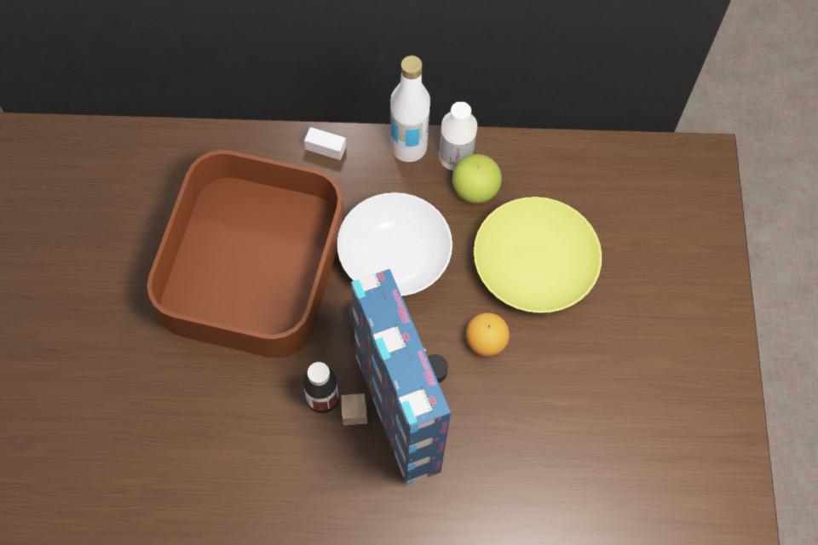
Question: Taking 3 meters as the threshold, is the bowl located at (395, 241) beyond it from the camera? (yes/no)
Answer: no

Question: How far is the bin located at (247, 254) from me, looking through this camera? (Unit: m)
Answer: It's roughly 1.82 meters from the lens.

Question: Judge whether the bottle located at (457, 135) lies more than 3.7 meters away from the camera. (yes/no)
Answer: no

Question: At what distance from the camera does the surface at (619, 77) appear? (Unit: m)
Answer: Maybe 2.23 meters.

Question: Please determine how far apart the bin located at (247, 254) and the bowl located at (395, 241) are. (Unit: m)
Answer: Best guess: 0.23 meters.

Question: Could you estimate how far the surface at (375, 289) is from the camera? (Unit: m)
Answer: I'd say 1.49 meters.

